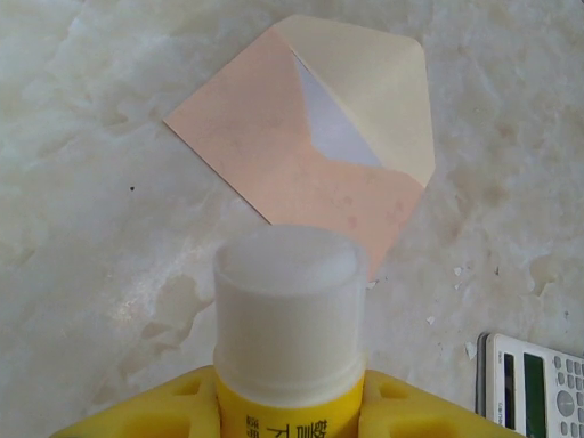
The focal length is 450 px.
Need depth of the letter at (330, 127) from the camera. Measure in mm. -> 313 mm
Find the distance between the yellow glue stick at (290, 308) and the camera. Measure in mm. -> 58 mm
What's the additional depth of the surface at (430, 22) compared with the surface at (337, 398) in mm? -> 331 mm
Hey, which is nearer the camera, the surface at (492, 9) or the surface at (81, 236)? -> the surface at (81, 236)
Which one is more distant from the lens: the surface at (94, 203) or the surface at (225, 5)? -> the surface at (225, 5)
What's the 3D distance the yellow glue stick at (290, 308) to the surface at (492, 9) in mm? -> 487 mm
What's the depth to the surface at (318, 427) in mm? -> 66 mm
